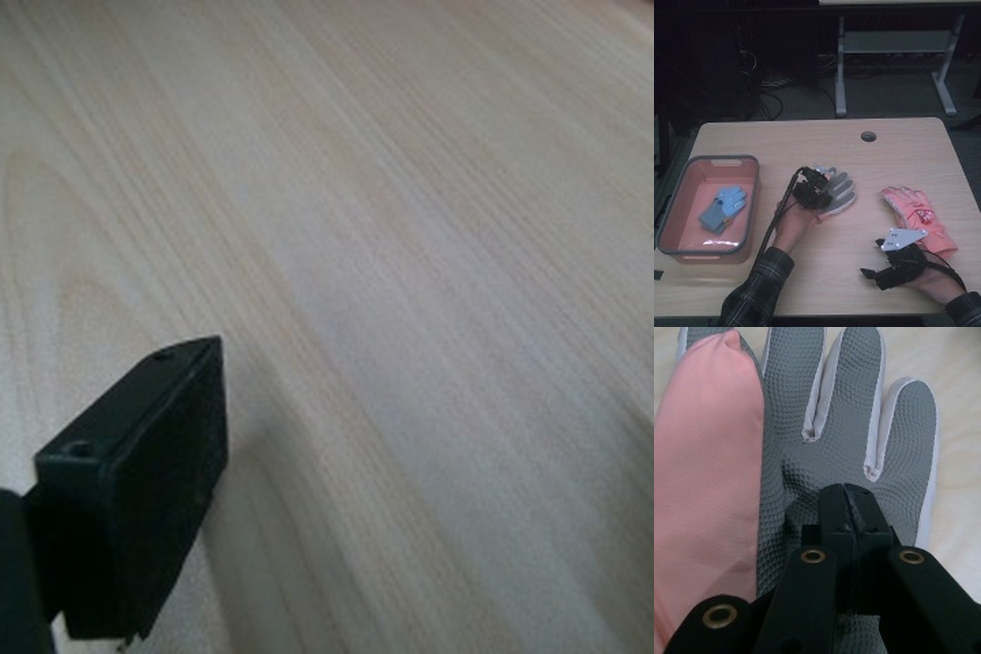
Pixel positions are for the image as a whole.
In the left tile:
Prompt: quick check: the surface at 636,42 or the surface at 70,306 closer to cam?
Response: surface at 70,306

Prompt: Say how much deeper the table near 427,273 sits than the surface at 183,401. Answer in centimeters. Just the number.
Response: 4.6

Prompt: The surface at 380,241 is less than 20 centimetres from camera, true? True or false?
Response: true

